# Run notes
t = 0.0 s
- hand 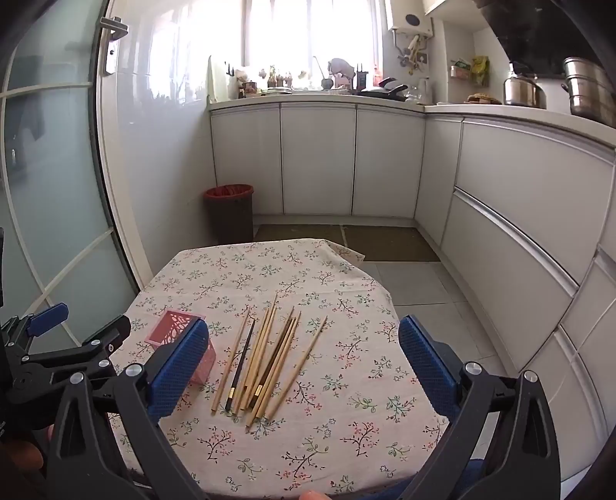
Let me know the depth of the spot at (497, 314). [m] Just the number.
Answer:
0.592
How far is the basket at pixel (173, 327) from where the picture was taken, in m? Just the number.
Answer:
0.345
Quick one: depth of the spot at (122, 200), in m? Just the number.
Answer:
0.457
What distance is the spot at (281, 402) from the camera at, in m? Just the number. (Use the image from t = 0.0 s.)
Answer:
0.309
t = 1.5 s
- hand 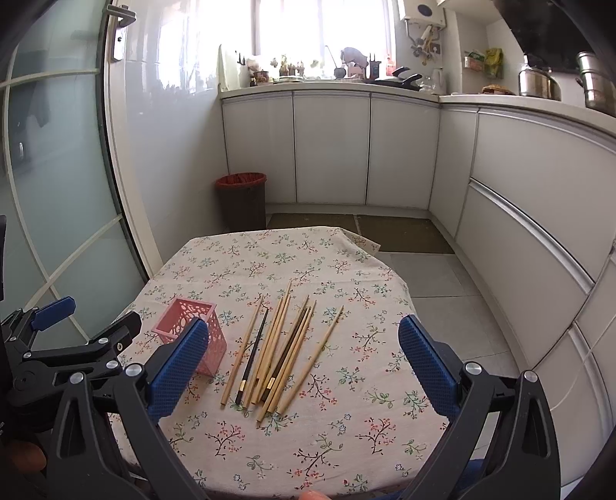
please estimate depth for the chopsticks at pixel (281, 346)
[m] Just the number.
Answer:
0.373
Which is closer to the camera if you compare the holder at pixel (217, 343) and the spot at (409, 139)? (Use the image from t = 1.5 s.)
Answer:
holder at pixel (217, 343)
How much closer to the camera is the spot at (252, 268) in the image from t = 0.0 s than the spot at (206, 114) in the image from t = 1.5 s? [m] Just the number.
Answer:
0.335
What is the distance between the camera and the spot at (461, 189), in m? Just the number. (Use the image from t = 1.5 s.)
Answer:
0.888
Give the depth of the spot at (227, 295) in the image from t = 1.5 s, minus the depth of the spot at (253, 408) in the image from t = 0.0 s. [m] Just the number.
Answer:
0.184
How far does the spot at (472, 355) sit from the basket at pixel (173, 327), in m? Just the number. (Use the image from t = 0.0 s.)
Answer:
0.863
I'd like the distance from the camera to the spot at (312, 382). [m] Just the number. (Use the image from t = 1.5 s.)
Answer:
0.319
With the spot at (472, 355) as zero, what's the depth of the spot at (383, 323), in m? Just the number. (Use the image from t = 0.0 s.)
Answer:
-0.159
